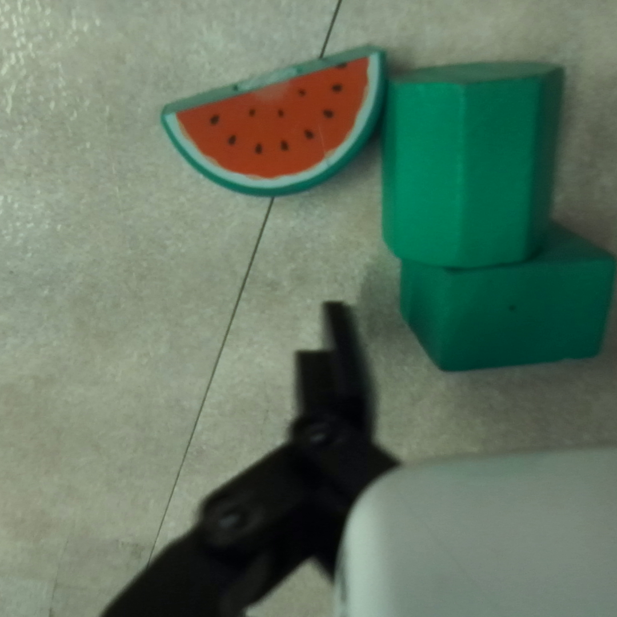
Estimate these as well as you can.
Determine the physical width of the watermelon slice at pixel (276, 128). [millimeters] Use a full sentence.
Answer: The span of the watermelon slice at pixel (276, 128) from edge to edge is 27 millimeters.
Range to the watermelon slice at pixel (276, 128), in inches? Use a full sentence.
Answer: From the lens, the watermelon slice at pixel (276, 128) is about 5.4 inches away.
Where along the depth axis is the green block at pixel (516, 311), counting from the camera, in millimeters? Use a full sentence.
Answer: The green block at pixel (516, 311) lies at roughly 143 millimeters from the camera.
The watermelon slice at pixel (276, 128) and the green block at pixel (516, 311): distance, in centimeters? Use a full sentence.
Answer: The distance of the watermelon slice at pixel (276, 128) from the green block at pixel (516, 311) is about 7.0 centimeters.
